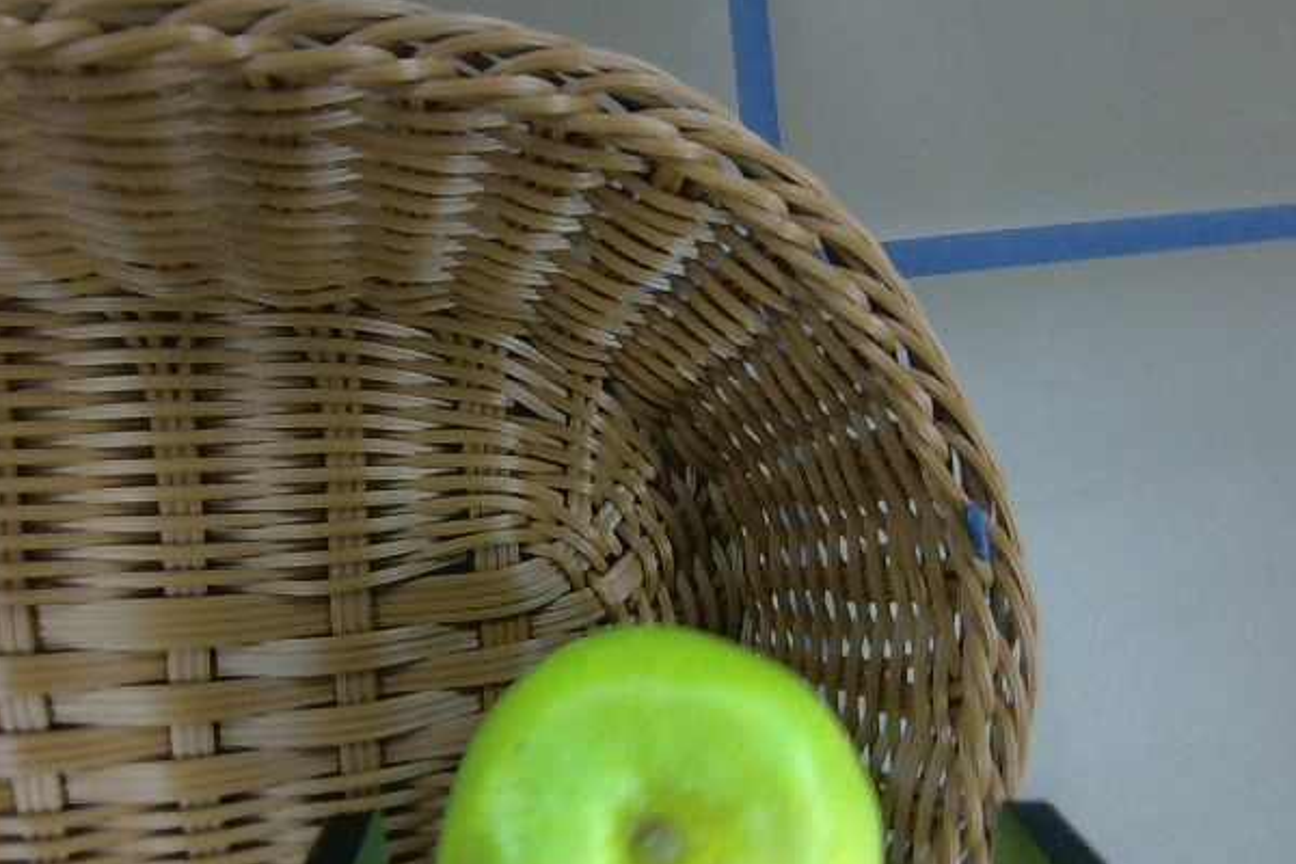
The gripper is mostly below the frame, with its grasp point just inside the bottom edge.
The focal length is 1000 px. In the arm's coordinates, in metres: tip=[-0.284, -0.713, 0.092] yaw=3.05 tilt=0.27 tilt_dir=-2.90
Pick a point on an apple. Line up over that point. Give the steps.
Apple: pixel (664, 821)
Spot straight below the gripper: (654, 794)
Gap right in the image ≈ 0.002 m
Gap up in the image ≈ -0.005 m
Image right, in the arm's axes = (cos(yaw), sin(yaw)) = (cos(3.05), sin(3.05)) = (-0.996, 0.091)
Image up, in the arm's axes = (-sin(yaw), cos(yaw)) = (-0.091, -0.996)
Move = gap right · image right + gap up · image up = 0.002 · (-0.996, 0.091) + (-0.005) · (-0.091, -0.996) = (-0.002, 0.005) m
Target = tip + move = (-0.284, -0.713) + (-0.002, 0.005) = (-0.286, -0.708) m
Length of the move = √((-0.002)² + 0.005²) = 0.005 m
Already lined up (within 0.02 m)? 0.005 < 0.02, so yes
